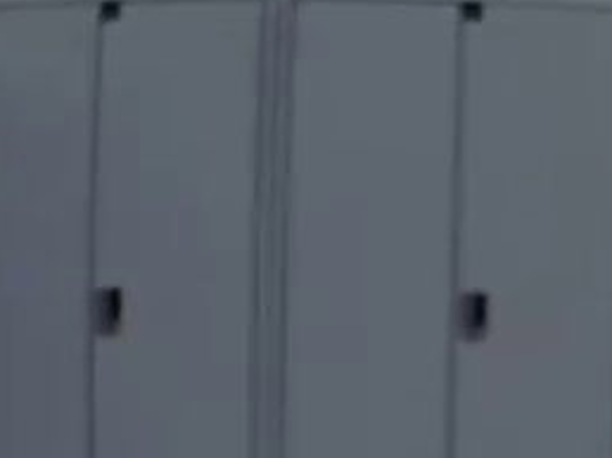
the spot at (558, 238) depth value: 352 centimeters
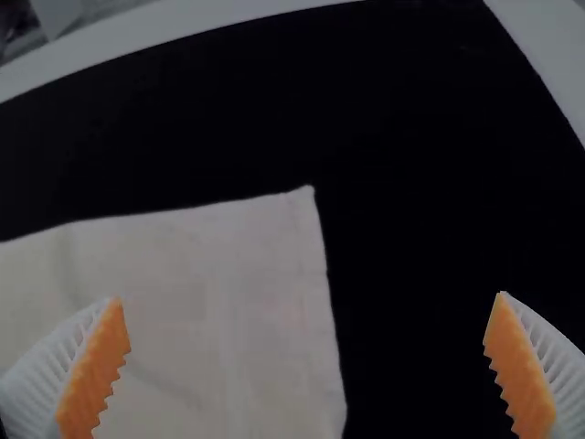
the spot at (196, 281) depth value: 38 centimeters
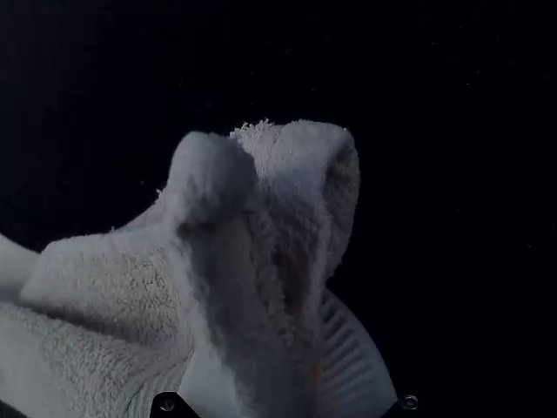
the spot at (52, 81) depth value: 25 centimeters
